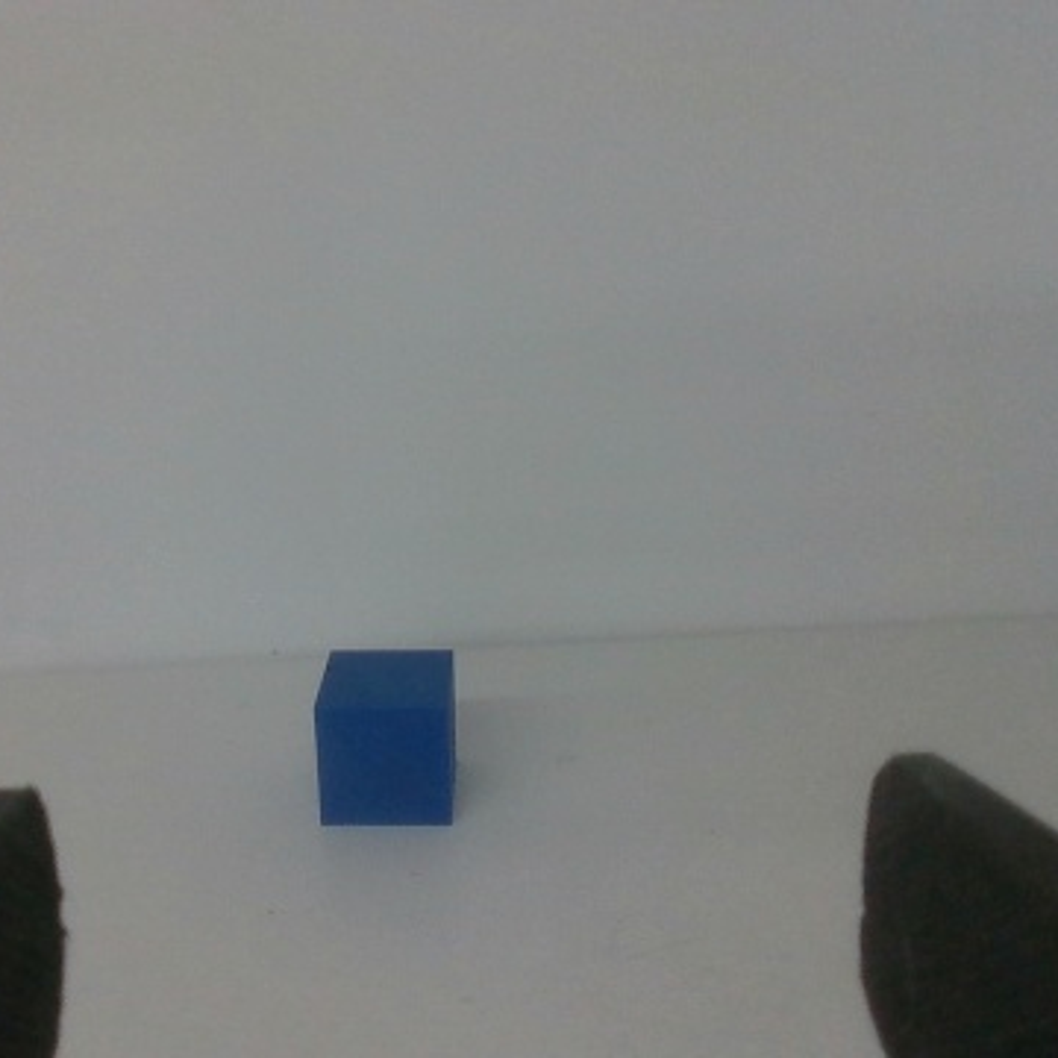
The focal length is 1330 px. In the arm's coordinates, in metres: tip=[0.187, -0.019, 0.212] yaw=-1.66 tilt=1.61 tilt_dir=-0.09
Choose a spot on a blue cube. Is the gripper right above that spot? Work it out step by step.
Blue cube: pixel (386, 736)
Where the gripper would land: below the image
Error right in the image ≈ -0.022 m
Error up in the image ≈ 0.347 m
Image right, in the arm's axes = (cos(yaw), sin(yaw)) = (cos(-1.66), sin(-1.66)) = (-0.089, -0.996)
Image up, in the arm's axes = (-sin(yaw), cos(yaw)) = (0.996, -0.089)
Move = error right * image right + error up * image up = -0.022 * (-0.089, -0.996) + 0.347 * (0.996, -0.089) = (0.348, -0.009) m
Target = tip + move = (0.187, -0.019) + (0.348, -0.009) = (0.535, -0.028) m
Distance to move = sqrt(0.348^2 + (-0.009)^2) = 0.348 m
Lined up (within 0.02 m)? 0.348 >= 0.02, so no
